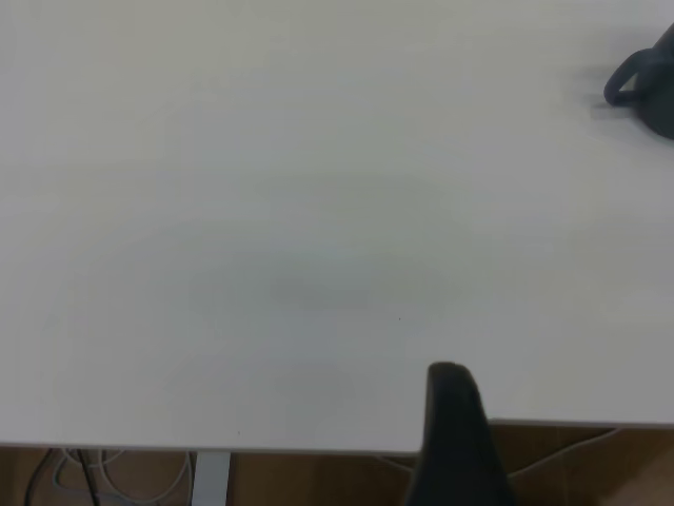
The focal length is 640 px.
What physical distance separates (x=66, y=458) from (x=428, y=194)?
1.156 m

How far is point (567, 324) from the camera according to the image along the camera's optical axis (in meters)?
0.496

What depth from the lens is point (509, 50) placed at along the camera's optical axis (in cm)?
60.3

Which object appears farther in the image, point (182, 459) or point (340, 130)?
point (182, 459)

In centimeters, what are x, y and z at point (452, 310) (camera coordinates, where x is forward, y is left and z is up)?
(49.8, -8.4, -3.8)

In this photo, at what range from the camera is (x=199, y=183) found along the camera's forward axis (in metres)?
0.541

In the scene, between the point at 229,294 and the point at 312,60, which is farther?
the point at 312,60

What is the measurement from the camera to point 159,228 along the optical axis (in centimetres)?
52.3

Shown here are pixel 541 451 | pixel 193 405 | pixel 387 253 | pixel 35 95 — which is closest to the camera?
pixel 193 405

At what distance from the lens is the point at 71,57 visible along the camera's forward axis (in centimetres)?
59.3

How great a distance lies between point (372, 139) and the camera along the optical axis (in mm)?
561

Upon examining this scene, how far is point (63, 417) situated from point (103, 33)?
0.355m

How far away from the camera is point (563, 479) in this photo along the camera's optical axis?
1270mm

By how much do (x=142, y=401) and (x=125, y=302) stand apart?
7.9cm

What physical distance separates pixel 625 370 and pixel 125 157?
433mm

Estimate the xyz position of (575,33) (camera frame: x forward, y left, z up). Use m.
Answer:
(0.610, -0.217, 0.213)

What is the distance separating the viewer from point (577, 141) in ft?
1.848

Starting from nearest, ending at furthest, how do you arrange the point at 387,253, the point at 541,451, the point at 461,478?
the point at 461,478
the point at 387,253
the point at 541,451

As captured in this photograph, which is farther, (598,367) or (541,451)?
(541,451)

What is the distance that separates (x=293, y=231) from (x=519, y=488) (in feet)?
3.120

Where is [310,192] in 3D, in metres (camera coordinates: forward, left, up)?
(0.539, 0.028, 0.057)

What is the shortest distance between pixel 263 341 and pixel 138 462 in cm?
100.4

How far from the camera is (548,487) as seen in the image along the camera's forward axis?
1.262 m
